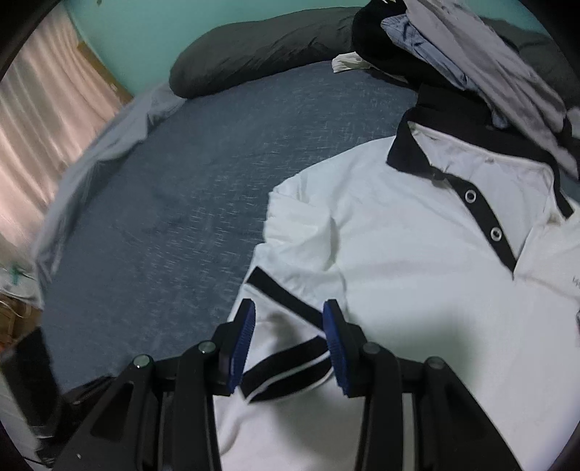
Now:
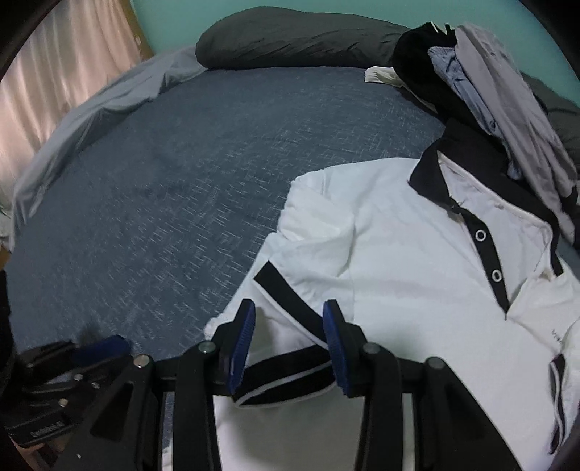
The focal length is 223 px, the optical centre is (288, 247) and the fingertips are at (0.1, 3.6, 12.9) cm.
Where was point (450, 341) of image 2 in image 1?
[452, 312]
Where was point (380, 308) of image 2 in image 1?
[372, 292]
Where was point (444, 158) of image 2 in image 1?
[420, 128]
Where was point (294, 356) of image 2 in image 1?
[295, 350]
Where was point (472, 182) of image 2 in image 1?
[455, 143]
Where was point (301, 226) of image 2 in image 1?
[282, 233]
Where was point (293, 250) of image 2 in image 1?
[277, 254]
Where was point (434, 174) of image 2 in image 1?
[411, 146]
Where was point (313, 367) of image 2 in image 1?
[314, 358]
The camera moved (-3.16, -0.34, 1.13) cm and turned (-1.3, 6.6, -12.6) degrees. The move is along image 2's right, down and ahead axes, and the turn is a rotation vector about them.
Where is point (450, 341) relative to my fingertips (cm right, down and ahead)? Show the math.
Same point in image 1: (452, 312)
Lens distortion: too large to triangulate
Depth by eye ≈ 12.3 cm
Right of the camera ≈ 12.1 cm
Down from the camera ≈ 7.0 cm
Offset = (right, down, depth) − fingertips = (12.1, 7.0, 12.3) − (0.1, 3.6, 12.9) = (12.0, 3.4, -0.6) cm
Between the fingers? no
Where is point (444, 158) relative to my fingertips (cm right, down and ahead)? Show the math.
Same point in image 1: (420, 128)
Lens distortion: too large to triangulate
Depth by eye ≈ 21.7 cm
Right of the camera ≈ 19.9 cm
Down from the camera ≈ -11.4 cm
Offset = (right, down, depth) − fingertips = (19.9, -11.4, 21.7) − (0.1, 3.6, 12.9) = (19.8, -15.0, 8.8) cm
Between the fingers? no
